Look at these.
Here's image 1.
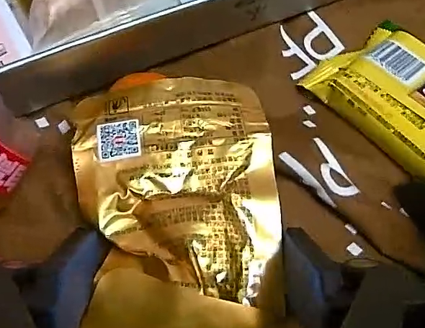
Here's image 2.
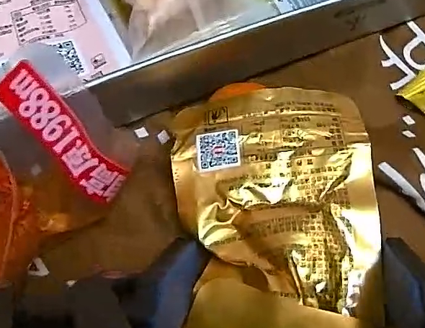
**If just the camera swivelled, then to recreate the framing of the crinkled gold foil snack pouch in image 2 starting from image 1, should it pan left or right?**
Left.

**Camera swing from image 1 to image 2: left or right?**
Left.

